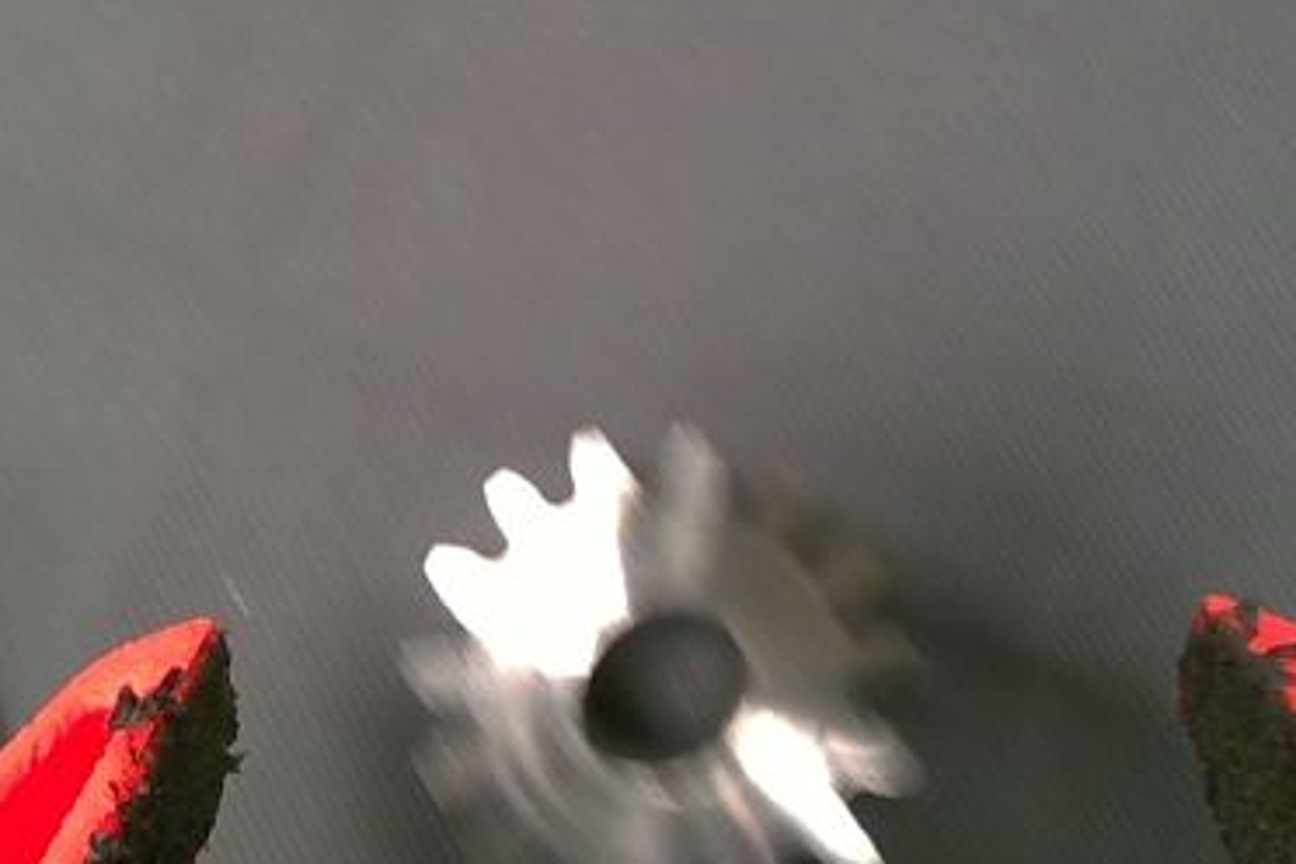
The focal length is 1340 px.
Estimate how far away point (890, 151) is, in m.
0.14
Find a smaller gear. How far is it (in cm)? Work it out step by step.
Position in the image: (667, 695)
Endpoints: (510, 849), (835, 524)
Size in the image = sqrt((835 - 510)**2 + (849 - 524)**2) = 460 px
Real size ~ 4.5 cm
Depth = focal length * real size / size in the image = 1340 * 4.5 / 460 = 13.1 cm
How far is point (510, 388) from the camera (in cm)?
13.5
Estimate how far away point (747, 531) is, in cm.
13.3
